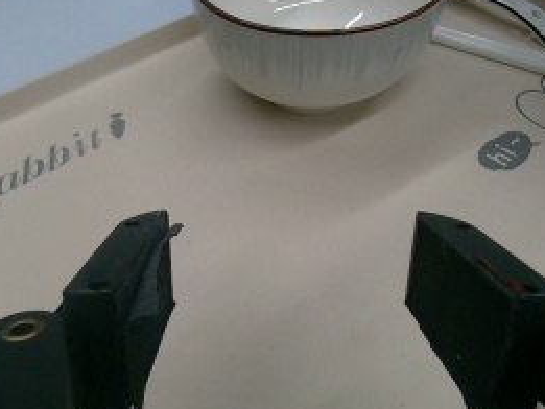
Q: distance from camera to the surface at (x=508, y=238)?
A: About 0.243 meters from the camera.
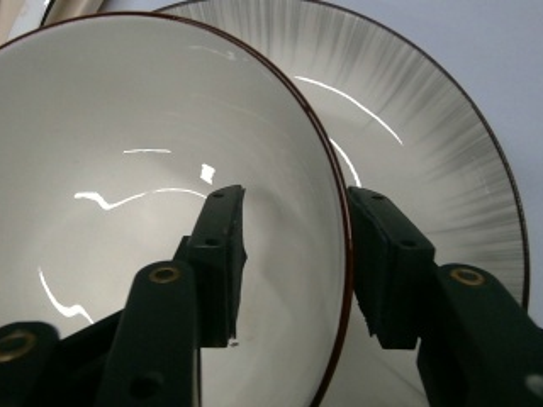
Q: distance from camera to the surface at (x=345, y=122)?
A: About 0.146 meters from the camera.
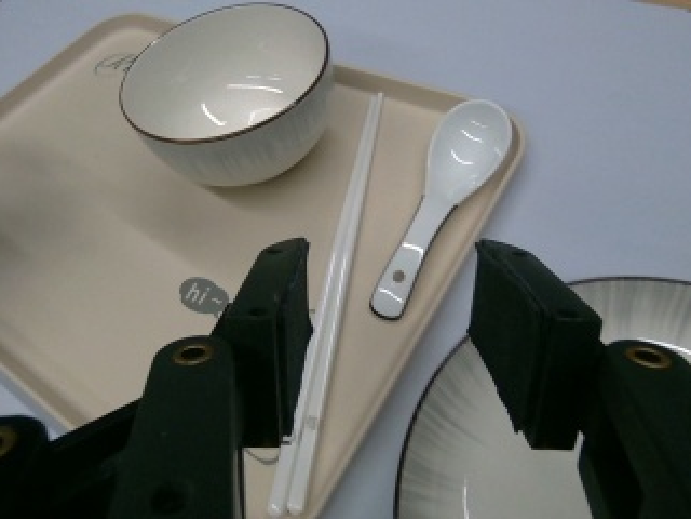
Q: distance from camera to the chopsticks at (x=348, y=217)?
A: About 0.260 meters from the camera.
